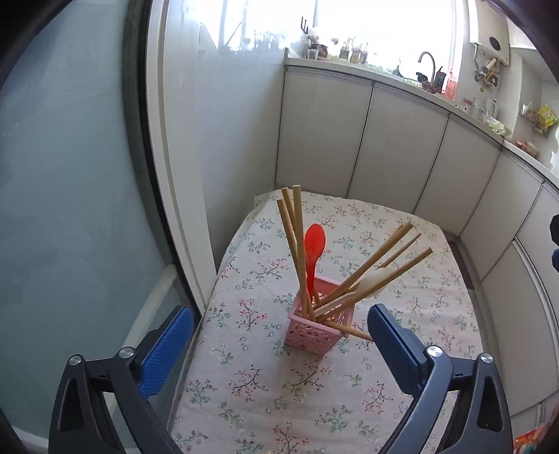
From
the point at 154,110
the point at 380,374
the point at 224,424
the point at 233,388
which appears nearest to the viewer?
the point at 154,110

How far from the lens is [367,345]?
0.320 m

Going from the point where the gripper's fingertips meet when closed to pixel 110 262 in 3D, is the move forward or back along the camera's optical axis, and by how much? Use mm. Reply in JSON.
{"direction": "forward", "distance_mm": 19}

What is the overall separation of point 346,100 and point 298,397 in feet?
3.454

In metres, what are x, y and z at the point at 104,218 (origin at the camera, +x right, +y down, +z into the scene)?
(-0.148, -0.023, 0.136)

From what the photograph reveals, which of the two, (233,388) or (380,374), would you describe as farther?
(380,374)

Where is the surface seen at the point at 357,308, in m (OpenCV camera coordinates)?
(0.144, 0.118, 0.373)

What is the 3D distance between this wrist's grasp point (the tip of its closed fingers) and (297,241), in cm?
11.7

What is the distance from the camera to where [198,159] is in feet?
0.743

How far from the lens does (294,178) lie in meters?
1.124

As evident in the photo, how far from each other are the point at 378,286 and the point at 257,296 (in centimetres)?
21.5

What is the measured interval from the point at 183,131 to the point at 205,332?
0.927 feet

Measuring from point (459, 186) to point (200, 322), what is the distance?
4.258 feet

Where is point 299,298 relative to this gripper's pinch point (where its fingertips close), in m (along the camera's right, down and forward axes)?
(0.025, 0.033, 0.136)

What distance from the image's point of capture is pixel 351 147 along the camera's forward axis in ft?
3.025

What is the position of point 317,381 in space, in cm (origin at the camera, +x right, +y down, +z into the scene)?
(5.6, 20.4, 27.3)

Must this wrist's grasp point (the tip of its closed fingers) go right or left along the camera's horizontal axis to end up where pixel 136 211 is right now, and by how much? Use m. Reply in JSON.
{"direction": "left", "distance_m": 0.141}

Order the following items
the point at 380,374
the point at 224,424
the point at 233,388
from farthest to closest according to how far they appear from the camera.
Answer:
the point at 380,374 > the point at 233,388 > the point at 224,424

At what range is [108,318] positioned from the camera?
0.477ft

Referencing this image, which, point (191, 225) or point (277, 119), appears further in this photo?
point (277, 119)

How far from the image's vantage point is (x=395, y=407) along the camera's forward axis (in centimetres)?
23.5

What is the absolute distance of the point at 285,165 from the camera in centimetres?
108.7

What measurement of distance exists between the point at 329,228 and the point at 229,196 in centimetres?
32.3

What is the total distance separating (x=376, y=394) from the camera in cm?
25.5

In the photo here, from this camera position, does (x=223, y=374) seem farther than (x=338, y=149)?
No

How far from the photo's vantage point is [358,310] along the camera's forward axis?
0.370 meters

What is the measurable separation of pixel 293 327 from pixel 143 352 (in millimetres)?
225
